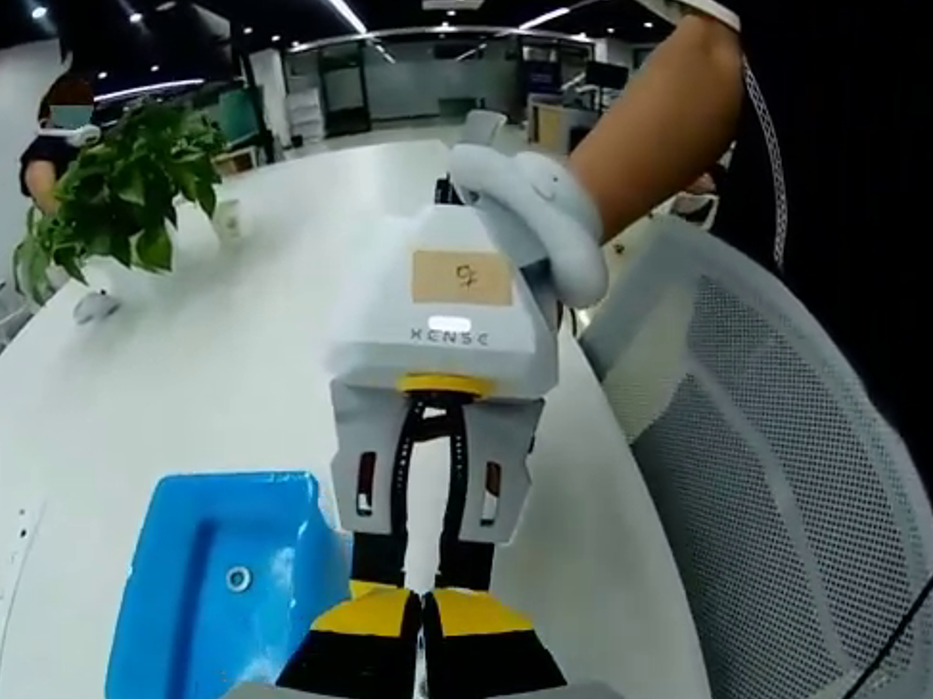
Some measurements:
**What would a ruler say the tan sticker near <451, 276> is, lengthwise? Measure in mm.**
25 mm

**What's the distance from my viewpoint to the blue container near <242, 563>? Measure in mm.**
246 mm

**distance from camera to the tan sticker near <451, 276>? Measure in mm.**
97 mm

